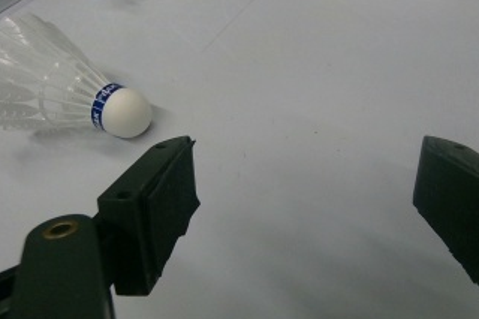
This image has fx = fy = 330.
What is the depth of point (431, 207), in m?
0.087
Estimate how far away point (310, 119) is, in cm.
16.0
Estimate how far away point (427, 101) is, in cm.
15.5
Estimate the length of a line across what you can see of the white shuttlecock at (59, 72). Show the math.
Actual span ≈ 5.0 cm
Edge pixels: (55, 127), (63, 34)
Apparent span = √((63 - 55)² + (127 - 34)²) = 93 px
